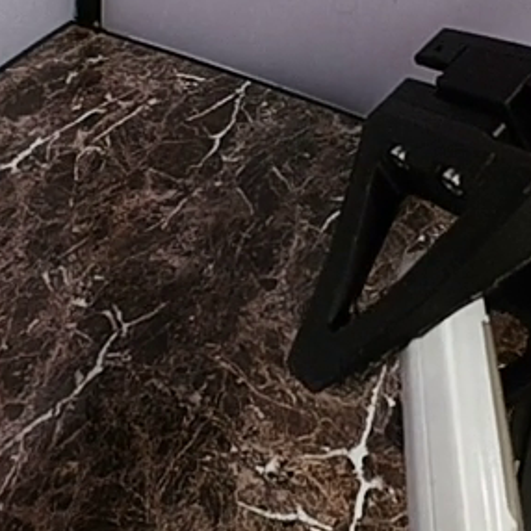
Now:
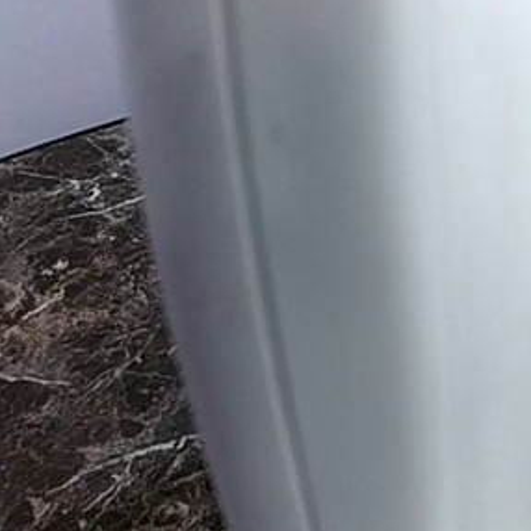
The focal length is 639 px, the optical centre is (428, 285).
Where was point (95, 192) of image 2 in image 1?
out of view
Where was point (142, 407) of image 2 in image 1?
[18, 389]
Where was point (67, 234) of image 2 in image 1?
out of view
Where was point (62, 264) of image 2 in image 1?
out of view
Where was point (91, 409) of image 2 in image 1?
out of view
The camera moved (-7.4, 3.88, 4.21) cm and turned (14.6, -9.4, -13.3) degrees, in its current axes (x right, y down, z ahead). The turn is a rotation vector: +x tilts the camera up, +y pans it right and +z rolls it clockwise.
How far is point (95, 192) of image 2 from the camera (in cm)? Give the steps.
In image 1: out of view, so can't triangulate
Estimated depth ~ 54.5 cm
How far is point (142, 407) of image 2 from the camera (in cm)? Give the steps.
In image 1: (18, 389)
Lens distortion: too large to triangulate
Estimated depth ~ 39.9 cm
